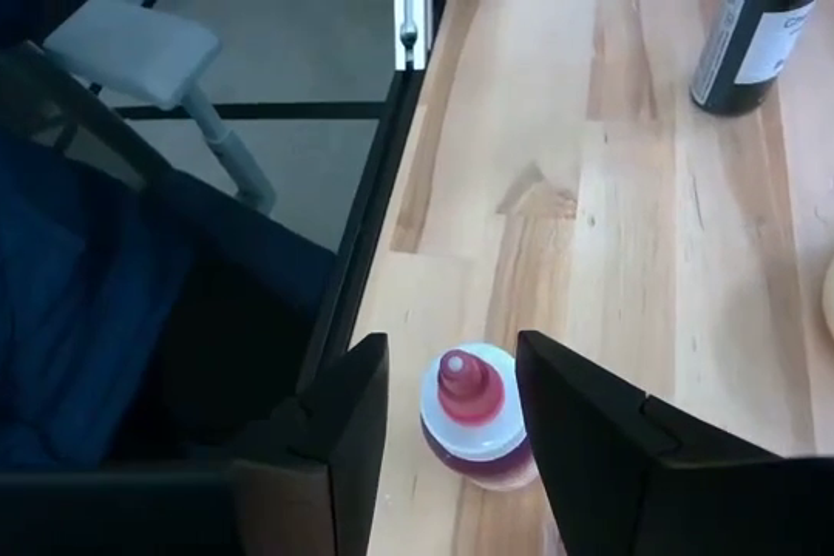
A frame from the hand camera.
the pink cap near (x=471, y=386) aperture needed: 0.015 metres
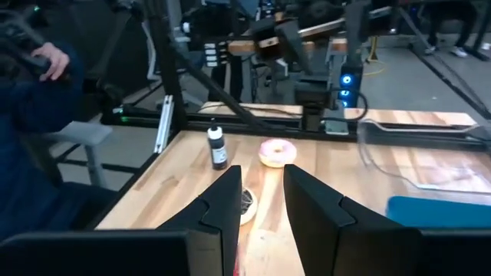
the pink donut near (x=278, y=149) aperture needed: 0.081 metres
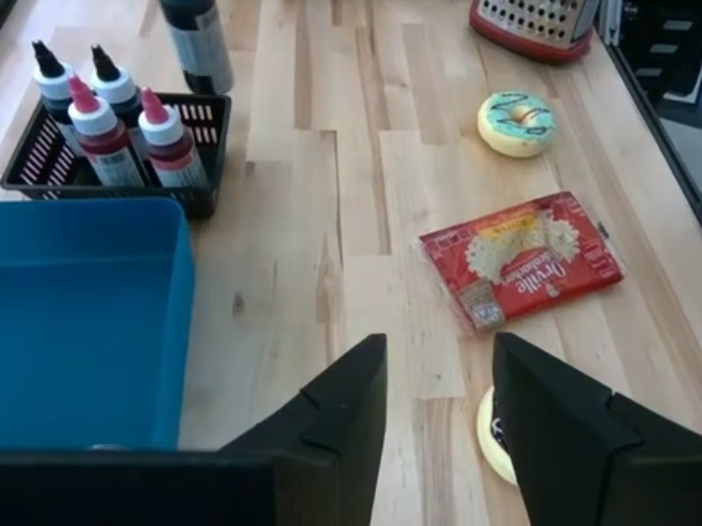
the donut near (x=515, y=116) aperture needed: 0.078 metres
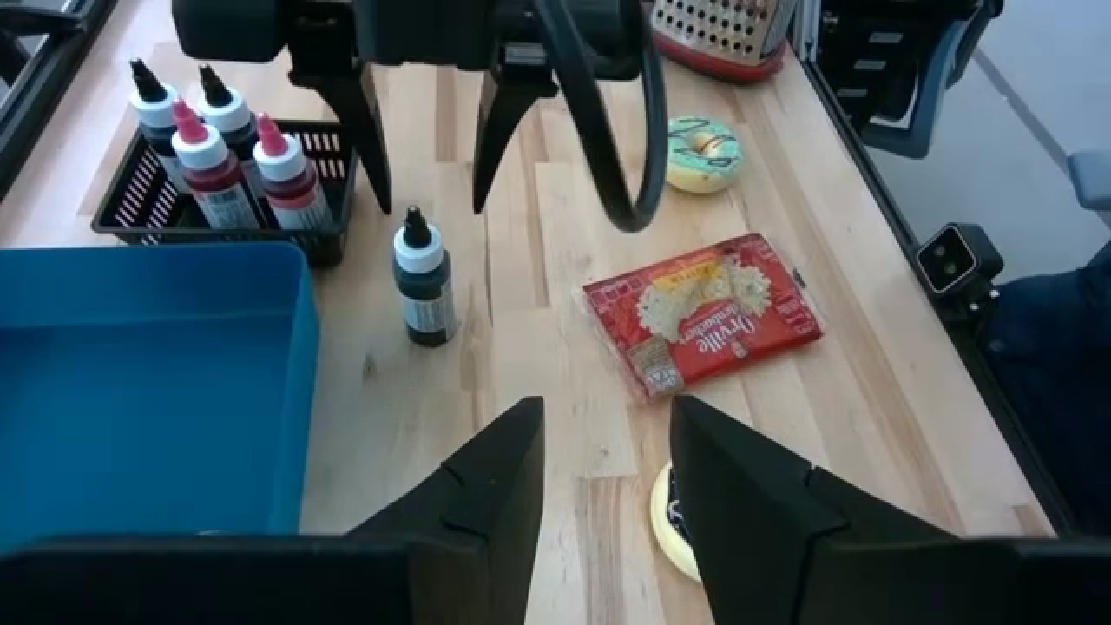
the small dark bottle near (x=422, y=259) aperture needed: 0.031 metres
